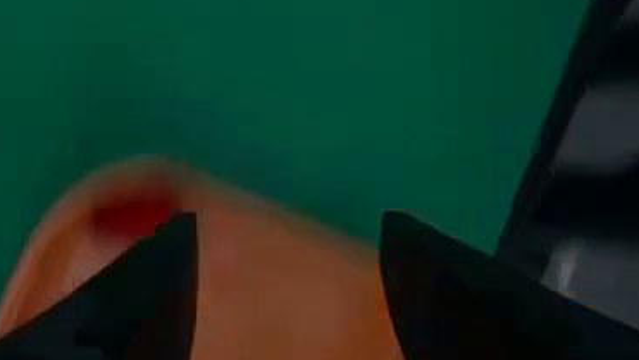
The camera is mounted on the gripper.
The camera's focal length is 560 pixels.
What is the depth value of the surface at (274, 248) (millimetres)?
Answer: 263
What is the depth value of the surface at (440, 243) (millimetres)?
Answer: 92
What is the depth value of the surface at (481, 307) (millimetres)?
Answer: 73
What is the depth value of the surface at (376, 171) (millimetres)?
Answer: 281
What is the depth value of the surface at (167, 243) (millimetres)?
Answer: 84
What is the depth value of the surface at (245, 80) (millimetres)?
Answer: 243
